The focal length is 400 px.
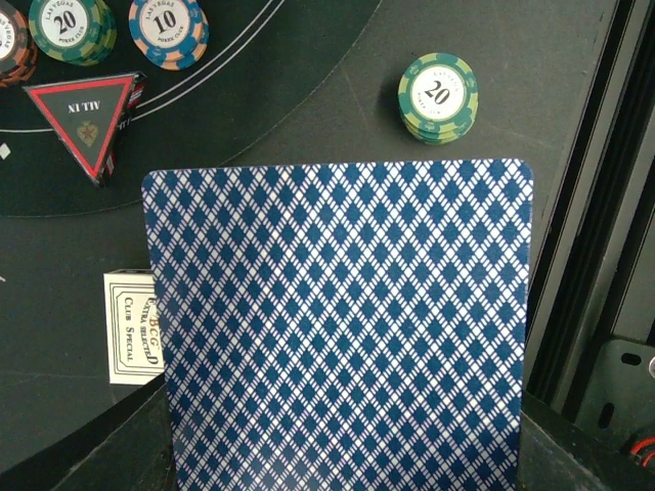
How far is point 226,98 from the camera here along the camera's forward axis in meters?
0.227

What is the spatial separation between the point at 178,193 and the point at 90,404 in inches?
9.92

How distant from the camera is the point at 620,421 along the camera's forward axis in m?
0.235

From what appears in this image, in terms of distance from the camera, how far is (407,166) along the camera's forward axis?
6.2 cm

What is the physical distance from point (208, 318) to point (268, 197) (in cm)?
2.4

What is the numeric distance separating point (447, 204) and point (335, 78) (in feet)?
0.605

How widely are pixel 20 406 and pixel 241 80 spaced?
0.821 feet

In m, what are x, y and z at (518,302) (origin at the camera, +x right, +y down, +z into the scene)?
(0.030, 0.009, 0.063)

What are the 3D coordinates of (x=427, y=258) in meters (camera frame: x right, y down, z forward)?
(0.016, 0.002, 0.064)

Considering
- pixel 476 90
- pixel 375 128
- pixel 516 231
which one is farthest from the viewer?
pixel 375 128

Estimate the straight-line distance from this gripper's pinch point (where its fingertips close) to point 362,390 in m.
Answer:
0.030

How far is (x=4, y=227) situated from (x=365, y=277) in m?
0.273

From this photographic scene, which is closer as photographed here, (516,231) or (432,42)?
(516,231)

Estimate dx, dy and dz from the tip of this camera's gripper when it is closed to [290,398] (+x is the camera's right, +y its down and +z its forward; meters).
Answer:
(-0.007, -0.007, -0.026)

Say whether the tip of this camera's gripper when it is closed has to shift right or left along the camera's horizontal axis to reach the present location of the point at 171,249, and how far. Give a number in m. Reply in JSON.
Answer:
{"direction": "left", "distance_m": 0.028}

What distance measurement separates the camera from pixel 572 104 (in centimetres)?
21.8

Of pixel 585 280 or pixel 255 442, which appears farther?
pixel 585 280

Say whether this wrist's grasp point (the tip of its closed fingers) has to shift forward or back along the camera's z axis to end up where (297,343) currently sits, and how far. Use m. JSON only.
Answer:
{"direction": "back", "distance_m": 0.027}

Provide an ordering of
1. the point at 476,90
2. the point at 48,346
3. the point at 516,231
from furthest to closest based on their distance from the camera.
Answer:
the point at 48,346
the point at 476,90
the point at 516,231

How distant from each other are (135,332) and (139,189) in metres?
0.083

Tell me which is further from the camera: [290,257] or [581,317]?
[581,317]

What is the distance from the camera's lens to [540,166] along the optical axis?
222mm

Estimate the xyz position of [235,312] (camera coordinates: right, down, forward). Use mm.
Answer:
(-16, 11, 69)

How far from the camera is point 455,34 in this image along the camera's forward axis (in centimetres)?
21.8

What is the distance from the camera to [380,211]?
64 mm

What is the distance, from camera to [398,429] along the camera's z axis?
0.225 ft

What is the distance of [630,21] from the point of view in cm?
22.8
